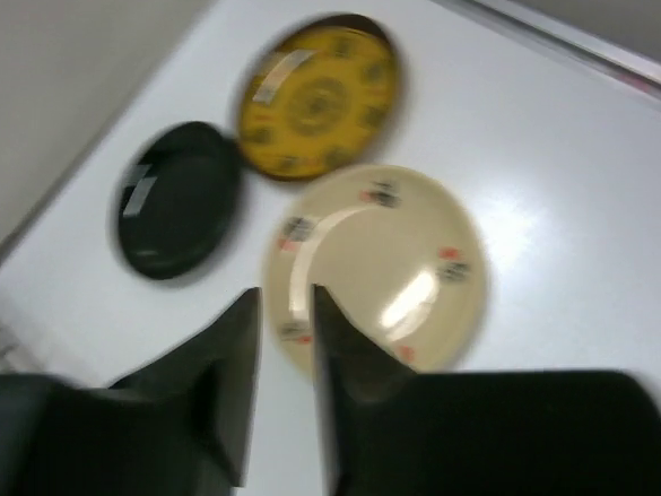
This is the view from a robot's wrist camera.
[INFO] lateral correction for the cream plate located at (379, 234): 58 mm right
[INFO] gripper advance to level with the cream plate located at (379, 234): 115 mm
[INFO] claw tip to the yellow patterned plate located at (320, 95) distance: 251 mm
[INFO] depth of the black plate located at (180, 192): 396 mm
[INFO] the black plate located at (180, 192) left-right relation to gripper: left
